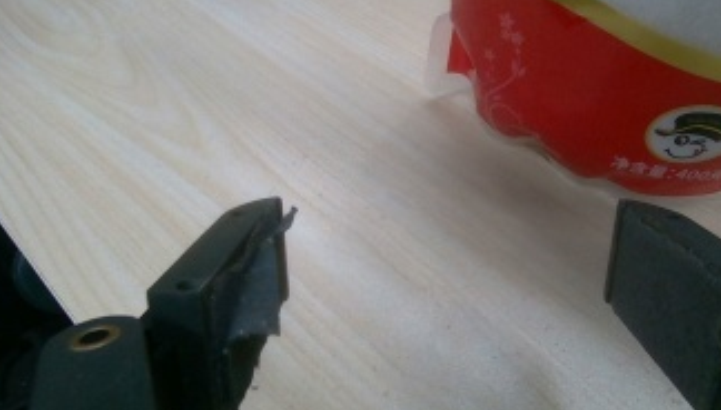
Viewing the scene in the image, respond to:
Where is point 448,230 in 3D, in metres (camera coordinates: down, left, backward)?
(0.008, -0.028, -0.152)

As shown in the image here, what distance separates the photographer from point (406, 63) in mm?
197

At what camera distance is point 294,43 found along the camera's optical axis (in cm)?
20.9

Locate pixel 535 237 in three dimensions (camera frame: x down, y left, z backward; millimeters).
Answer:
(10, -55, -148)

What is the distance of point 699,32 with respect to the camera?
0.09 m

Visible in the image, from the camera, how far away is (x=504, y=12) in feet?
0.40

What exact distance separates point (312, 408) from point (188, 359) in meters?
0.07

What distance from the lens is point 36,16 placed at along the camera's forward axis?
0.23 meters

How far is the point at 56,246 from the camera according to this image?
6.35 inches

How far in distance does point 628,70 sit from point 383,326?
0.300 ft

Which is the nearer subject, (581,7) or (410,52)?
(581,7)

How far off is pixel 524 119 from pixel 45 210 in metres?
0.16

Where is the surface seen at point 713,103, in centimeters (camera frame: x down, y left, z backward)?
(-2.3, -8.2, -10.4)

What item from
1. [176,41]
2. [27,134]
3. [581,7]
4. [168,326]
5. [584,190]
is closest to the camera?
[168,326]

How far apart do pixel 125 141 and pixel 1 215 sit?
4.5cm

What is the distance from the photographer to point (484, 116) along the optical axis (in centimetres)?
16.3

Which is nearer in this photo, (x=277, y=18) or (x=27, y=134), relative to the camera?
(x=27, y=134)

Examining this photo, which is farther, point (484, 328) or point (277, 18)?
point (277, 18)

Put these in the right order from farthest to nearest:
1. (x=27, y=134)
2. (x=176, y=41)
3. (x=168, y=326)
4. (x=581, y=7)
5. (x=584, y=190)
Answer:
(x=176, y=41), (x=27, y=134), (x=584, y=190), (x=581, y=7), (x=168, y=326)

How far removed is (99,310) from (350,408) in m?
0.08

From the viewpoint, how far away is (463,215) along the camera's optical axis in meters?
0.15

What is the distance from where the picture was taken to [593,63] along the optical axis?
0.11 meters

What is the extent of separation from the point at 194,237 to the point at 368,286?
58 millimetres
